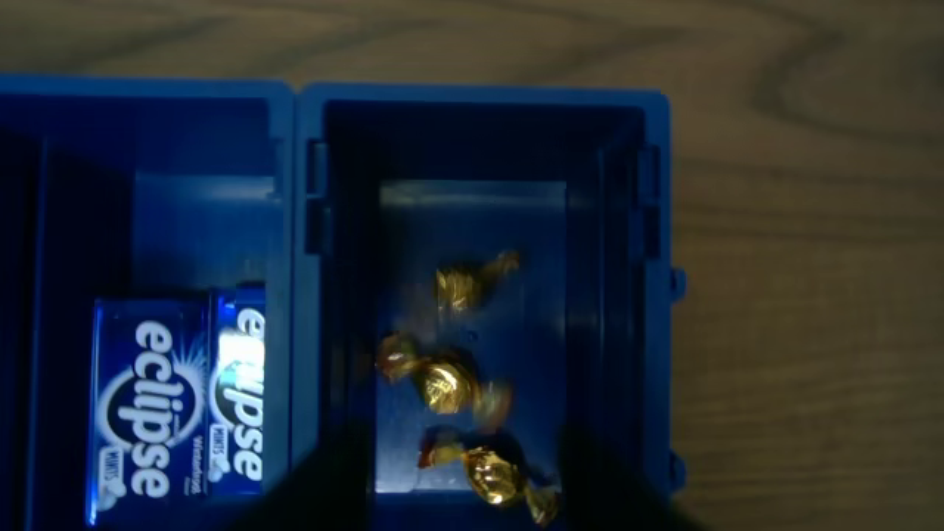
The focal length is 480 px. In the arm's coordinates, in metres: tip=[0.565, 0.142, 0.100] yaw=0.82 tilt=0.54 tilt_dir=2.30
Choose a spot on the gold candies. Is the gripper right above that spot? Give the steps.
Gold candies: pixel (446, 385)
Going straight down, the gripper lands at: (458, 352)
Gap right in the image ≈ -0.005 m
Gap up in the image ≈ -0.013 m
Image right, in the arm's axes = (cos(yaw), sin(yaw)) = (cos(0.82), sin(0.82)) = (0.682, 0.731)
Image up, in the arm's axes = (-sin(yaw), cos(yaw)) = (-0.731, 0.682)
Move = gap right × image right + gap up × image up = -0.005 × (0.682, 0.731) + (-0.013) × (-0.731, 0.682) = (0.006, -0.013) m
New position = tip + move = (0.565, 0.142) + (0.006, -0.013) = (0.571, 0.129) m
Length of the move = √(0.006² + (-0.013)²) = 0.014 m
Lined up (within 0.02 m)? 0.014 < 0.02, so yes
